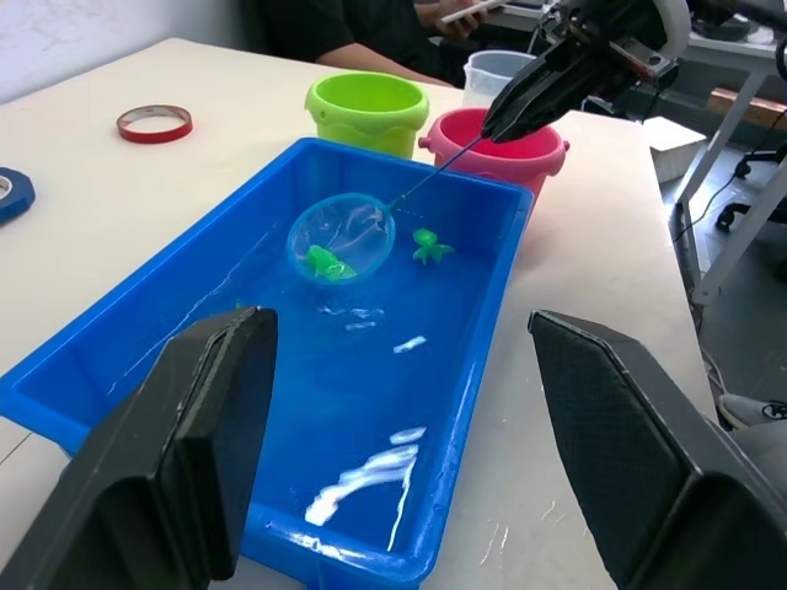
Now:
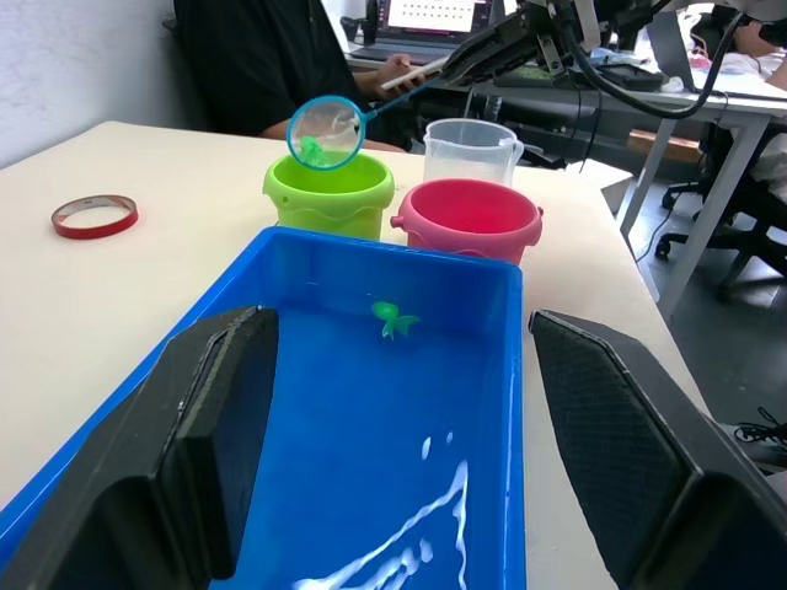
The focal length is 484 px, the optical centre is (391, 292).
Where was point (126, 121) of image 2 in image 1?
[190, 39]
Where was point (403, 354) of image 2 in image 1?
[415, 265]
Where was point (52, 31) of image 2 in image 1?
out of view
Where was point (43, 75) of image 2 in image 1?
out of view
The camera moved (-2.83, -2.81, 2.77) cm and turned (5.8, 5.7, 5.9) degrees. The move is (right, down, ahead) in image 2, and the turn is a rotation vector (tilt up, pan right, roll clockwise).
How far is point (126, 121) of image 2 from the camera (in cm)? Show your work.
In image 1: (190, 39)
Lens distortion: small
Corrected for the turn = (190, 39) rotated by (-5.8, -5.7, -5.9) degrees = (119, 112)
Parallax in y = 112 - 121 = -9 px, too small to triangulate
Depth by eye ≈ 83.4 cm
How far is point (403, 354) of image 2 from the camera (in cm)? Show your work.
In image 1: (415, 265)
Lens distortion: small
Corrected for the turn = (415, 265) rotated by (-5.8, -5.7, -5.9) degrees = (366, 314)
Parallax in y = 314 - 354 = -40 px
Pixels from centre = 314 - 292 = 22 px
Depth = (focal length × move down - pixels from centre × move ahead) / parallax = (484 × (-2.81) - 22 × 2.77) / (-40) = (-1360.04 - 60.94) / (-40) = -1420.98 / (-40) = 35.5 cm
